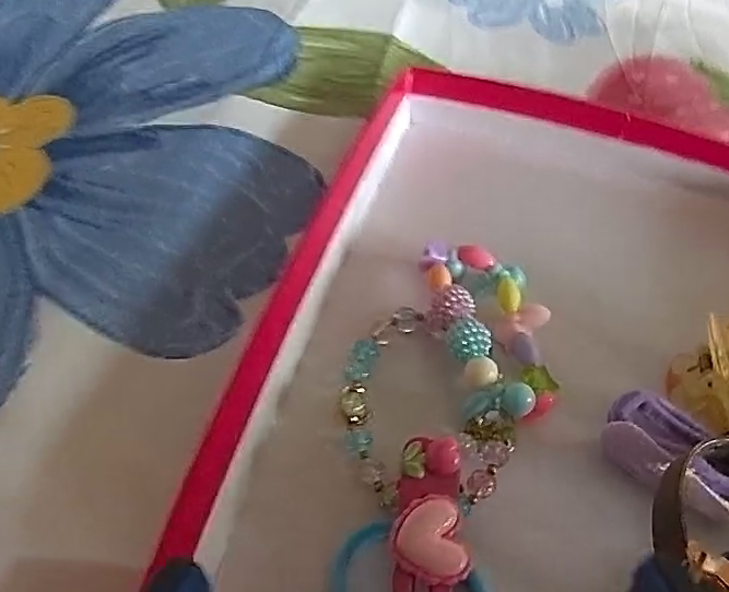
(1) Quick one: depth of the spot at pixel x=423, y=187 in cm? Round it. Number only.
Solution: 26
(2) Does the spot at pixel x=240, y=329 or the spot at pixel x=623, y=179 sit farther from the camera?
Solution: spot at pixel x=623, y=179
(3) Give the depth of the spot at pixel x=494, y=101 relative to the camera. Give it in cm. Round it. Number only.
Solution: 28
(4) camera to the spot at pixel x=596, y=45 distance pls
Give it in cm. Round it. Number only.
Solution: 34
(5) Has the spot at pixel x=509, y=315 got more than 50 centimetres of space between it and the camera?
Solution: no
